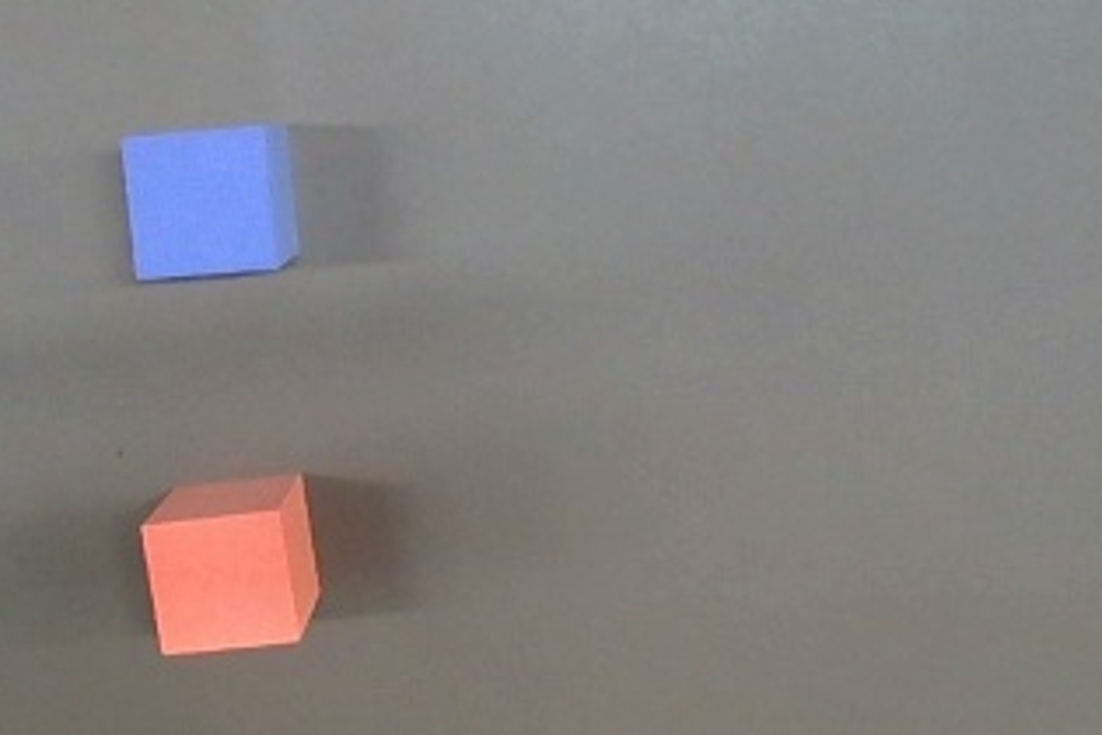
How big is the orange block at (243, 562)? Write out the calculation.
Physical size ≈ 7.3 cm
Edge pixels: (147, 574), (314, 555)
Size in the image = √((314 − 147)² + (574 − 555)²) = 168 px
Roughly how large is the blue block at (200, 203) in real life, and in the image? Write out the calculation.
Physical size ≈ 6.6 cm
Edge pixels: (131, 210), (291, 195)
Size in the image = √((291 − 131)² + (210 − 195)²) = 161 px
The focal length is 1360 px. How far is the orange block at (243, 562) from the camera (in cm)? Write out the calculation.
Depth = focal length × physical size ÷ size in the image = 1360 × 7.3 ÷ 168 = 59.1 cm
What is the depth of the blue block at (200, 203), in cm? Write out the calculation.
Depth = focal length × physical size ÷ size in the image = 1360 × 6.6 ÷ 161 = 55.8 cm
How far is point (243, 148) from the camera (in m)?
0.551
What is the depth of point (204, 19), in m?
0.605
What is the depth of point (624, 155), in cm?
60.6
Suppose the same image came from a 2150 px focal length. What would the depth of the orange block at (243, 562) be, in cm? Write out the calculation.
Depth = focal length × physical size ÷ size in the image = 2150 × 7.3 ÷ 168 = 93.4 cm
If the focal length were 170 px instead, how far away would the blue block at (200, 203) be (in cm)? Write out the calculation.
Depth = focal length × physical size ÷ size in the image = 170 × 6.6 ÷ 161 = 7.0 cm
